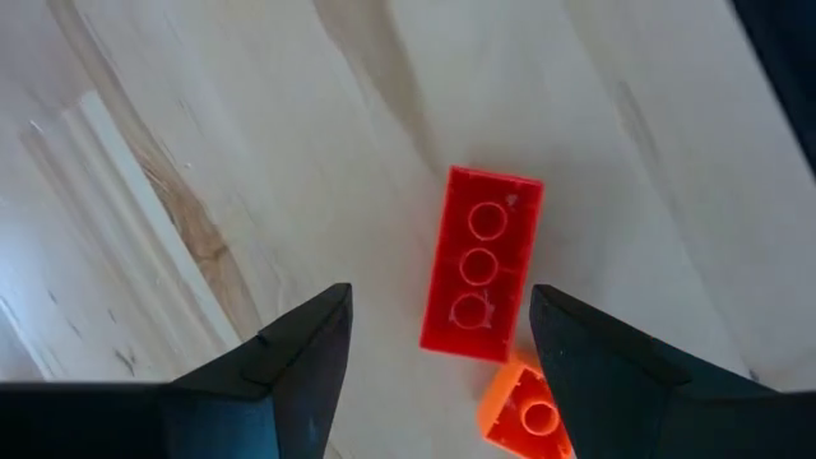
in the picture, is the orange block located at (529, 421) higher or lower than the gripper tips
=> Lower.
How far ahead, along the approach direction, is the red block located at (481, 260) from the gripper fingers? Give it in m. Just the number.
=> 0.03
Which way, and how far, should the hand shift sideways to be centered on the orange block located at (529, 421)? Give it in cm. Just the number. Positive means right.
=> 3
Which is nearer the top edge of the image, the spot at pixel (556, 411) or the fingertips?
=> The fingertips.
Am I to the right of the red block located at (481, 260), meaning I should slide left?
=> No.
